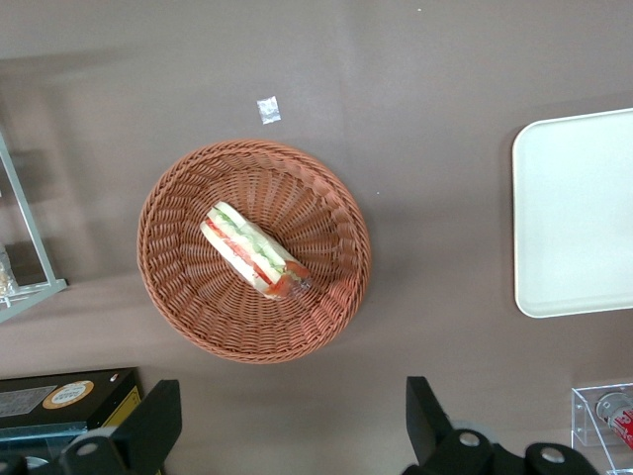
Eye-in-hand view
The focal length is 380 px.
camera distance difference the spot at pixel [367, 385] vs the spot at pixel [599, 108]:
11 centimeters
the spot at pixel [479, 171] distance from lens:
50 centimeters
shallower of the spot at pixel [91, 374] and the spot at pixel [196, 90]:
the spot at pixel [196, 90]
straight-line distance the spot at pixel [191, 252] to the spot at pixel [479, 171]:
40 centimeters
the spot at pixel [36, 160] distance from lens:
52 centimeters
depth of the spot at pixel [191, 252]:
53 centimeters
